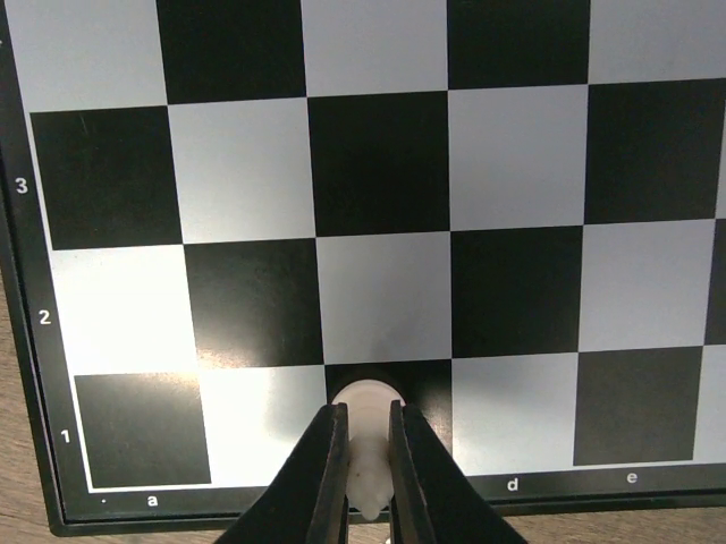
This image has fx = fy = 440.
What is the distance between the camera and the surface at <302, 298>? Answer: 11 centimetres
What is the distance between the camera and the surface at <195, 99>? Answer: 10 centimetres
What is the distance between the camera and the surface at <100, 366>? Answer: 11 centimetres
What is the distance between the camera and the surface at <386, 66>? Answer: 10 centimetres
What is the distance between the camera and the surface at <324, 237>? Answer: 10 centimetres
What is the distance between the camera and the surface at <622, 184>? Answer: 10 centimetres
